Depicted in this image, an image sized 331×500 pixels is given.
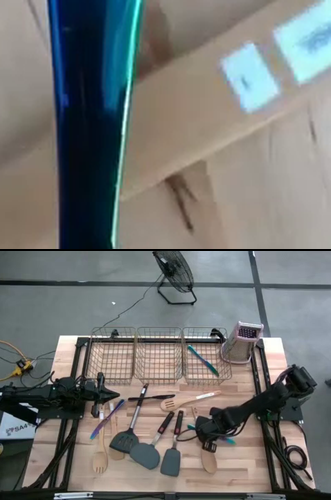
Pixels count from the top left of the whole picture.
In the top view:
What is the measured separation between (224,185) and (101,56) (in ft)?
0.179

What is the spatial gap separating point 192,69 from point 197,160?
21 mm

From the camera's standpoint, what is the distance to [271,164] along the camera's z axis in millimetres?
142

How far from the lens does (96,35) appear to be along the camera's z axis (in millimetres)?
100

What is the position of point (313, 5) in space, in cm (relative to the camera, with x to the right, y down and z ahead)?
(3.1, -2.5, 13.2)

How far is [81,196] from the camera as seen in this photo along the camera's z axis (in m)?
0.103

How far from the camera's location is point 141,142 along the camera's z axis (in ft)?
0.426

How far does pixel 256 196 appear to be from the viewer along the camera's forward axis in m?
0.142

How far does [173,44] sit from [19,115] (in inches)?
1.63

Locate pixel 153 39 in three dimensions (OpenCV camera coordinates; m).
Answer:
(-0.003, -0.019, 0.130)

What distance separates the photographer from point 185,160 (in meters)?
0.133

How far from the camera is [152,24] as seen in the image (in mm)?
130

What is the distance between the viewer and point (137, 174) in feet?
0.428

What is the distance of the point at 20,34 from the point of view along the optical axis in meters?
0.133

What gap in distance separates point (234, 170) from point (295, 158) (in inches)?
0.58

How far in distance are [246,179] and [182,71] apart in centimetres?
3.2

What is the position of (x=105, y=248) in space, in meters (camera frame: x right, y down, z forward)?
(-0.012, 0.024, 0.105)
